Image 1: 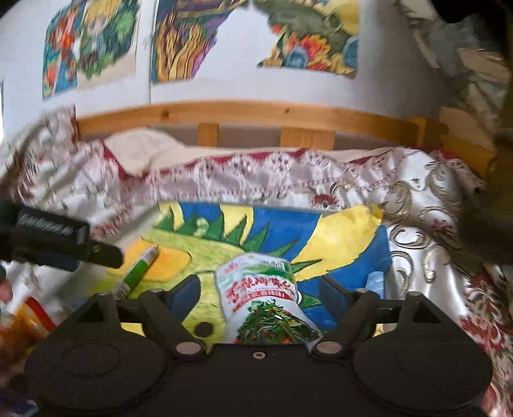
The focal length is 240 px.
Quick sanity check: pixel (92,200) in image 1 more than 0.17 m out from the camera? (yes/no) yes
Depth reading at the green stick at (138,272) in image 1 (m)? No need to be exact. 0.27 m
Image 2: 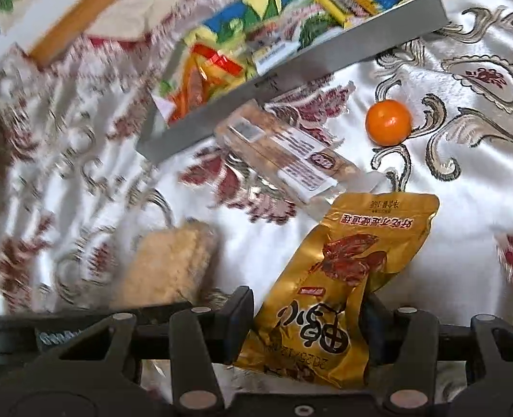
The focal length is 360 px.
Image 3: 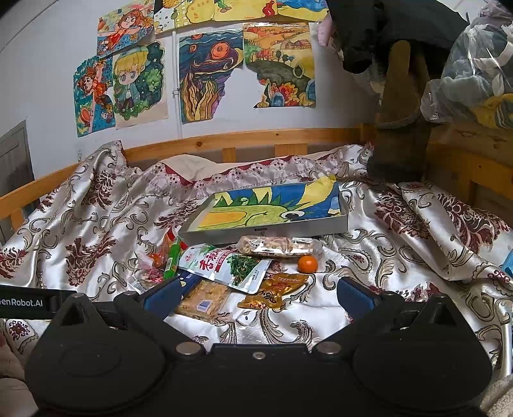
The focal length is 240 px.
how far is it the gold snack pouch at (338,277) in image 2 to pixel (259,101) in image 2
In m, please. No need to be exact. 0.23 m
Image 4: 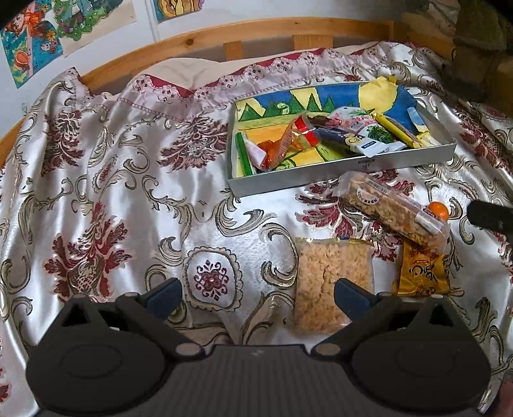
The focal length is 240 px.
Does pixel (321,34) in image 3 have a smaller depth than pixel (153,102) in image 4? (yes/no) no
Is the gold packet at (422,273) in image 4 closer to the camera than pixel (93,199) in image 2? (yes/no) yes
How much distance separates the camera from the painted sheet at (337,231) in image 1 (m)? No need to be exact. 0.31 m
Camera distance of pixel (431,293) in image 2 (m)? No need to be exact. 0.15 m
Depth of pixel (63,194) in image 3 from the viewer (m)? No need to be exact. 0.50 m
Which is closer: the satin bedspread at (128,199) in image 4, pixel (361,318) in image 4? pixel (361,318) in image 4
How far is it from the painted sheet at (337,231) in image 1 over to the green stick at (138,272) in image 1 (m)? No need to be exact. 0.26 m
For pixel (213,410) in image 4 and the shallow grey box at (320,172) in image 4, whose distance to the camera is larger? the shallow grey box at (320,172) in image 4
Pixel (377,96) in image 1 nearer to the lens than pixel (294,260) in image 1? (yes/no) no
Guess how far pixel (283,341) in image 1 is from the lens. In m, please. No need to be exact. 0.16 m
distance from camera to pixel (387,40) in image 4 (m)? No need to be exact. 0.50 m
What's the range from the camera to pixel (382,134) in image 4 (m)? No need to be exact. 0.31 m
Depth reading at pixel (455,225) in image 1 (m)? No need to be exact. 0.21 m
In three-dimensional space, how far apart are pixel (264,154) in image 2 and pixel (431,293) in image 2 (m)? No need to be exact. 0.15 m
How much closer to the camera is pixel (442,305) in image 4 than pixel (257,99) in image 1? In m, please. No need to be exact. 0.41 m
